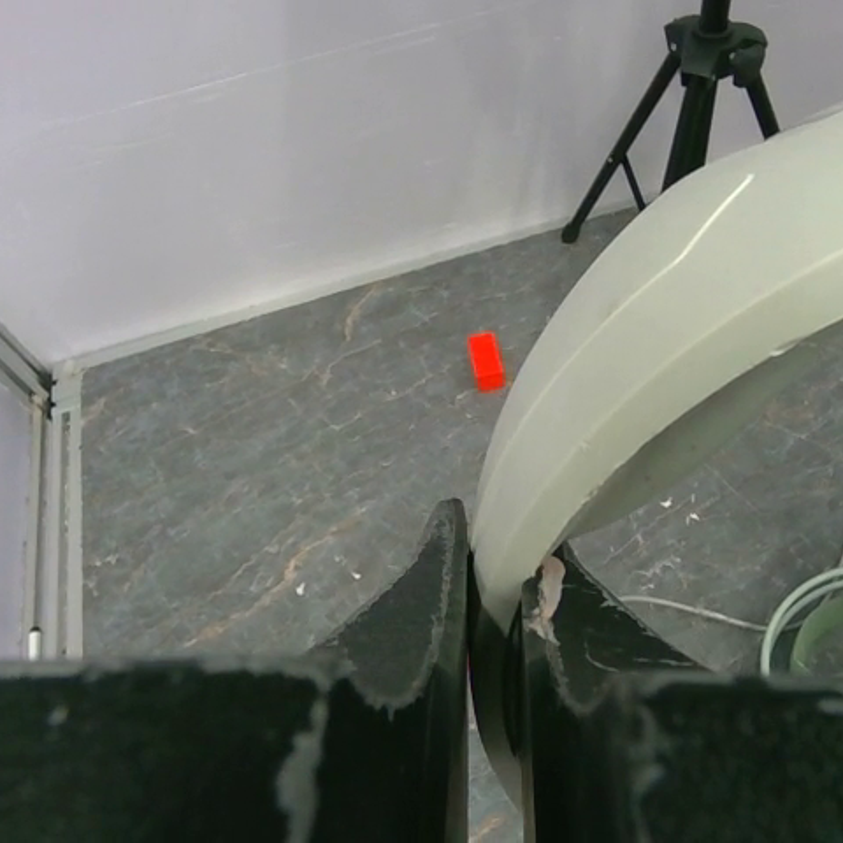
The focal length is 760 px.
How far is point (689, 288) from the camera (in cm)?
8.5
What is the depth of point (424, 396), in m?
0.73
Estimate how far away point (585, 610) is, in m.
0.09
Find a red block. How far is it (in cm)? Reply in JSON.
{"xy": [487, 367], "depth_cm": 70.9}
